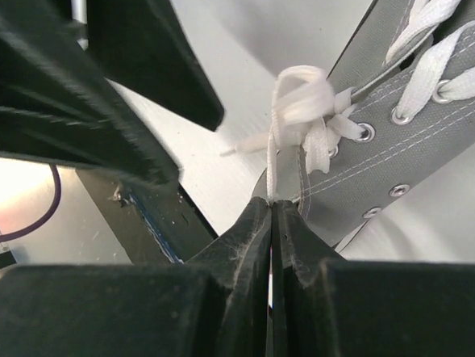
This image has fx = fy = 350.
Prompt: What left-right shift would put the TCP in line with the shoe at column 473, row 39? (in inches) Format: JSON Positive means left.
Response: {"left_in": -2.7}

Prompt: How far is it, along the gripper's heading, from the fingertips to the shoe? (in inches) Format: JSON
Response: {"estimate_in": 0.9}

